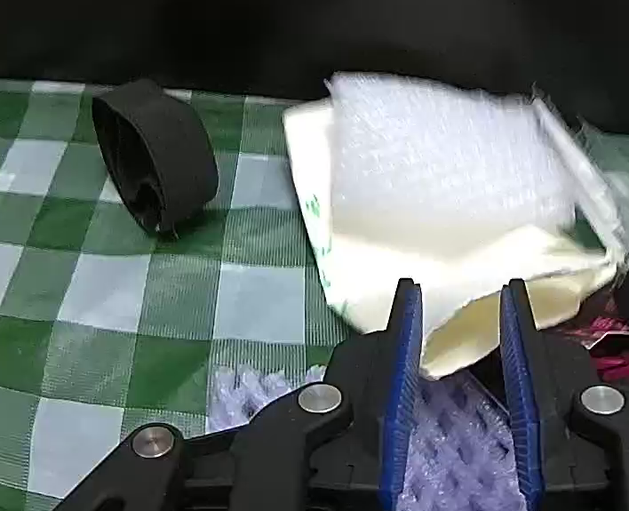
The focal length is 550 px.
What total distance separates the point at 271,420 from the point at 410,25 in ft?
0.629

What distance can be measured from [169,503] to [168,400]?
0.341 feet

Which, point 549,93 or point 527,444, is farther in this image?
point 549,93

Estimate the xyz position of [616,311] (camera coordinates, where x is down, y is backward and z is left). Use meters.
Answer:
(0.021, -0.157, -0.095)

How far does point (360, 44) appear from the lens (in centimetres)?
22.8

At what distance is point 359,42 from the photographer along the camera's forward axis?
8.95 inches

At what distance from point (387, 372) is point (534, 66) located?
0.643ft

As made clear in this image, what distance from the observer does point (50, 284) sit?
0.191 m

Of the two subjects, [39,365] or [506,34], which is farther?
[506,34]

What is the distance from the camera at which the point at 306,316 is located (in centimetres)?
19.1

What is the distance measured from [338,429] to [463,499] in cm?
8.1

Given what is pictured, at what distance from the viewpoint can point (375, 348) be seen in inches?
3.83

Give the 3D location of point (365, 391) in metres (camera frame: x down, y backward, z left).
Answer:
(0.022, -0.088, -0.007)

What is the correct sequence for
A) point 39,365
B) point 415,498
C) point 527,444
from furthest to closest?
point 39,365 → point 415,498 → point 527,444

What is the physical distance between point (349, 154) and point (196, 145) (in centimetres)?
5.7

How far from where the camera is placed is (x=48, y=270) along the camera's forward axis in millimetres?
195

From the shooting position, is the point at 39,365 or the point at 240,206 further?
the point at 240,206

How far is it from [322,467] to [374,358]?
2.6 cm

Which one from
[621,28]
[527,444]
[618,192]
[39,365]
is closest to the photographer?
[527,444]

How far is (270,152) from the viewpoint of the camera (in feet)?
0.791

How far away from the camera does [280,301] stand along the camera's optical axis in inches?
7.63

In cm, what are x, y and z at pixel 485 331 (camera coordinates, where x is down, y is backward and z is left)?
(1.9, -12.3, -3.9)

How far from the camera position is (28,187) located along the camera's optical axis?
22.1cm
